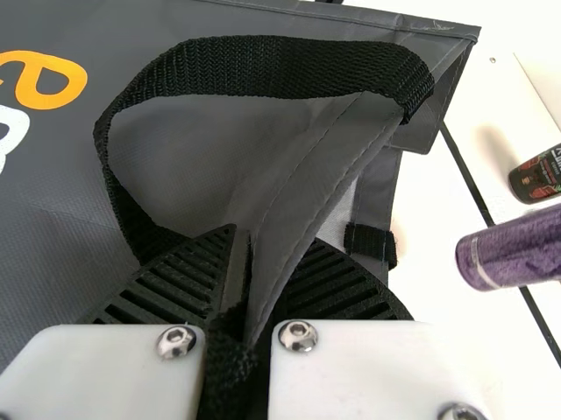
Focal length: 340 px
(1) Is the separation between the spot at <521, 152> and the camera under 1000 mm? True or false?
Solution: true
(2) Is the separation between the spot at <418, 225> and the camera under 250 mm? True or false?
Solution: false
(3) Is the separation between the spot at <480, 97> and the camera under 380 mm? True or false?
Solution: false
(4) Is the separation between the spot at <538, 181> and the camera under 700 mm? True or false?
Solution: true
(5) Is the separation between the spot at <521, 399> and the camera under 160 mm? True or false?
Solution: false
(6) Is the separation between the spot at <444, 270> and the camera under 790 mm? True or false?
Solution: true
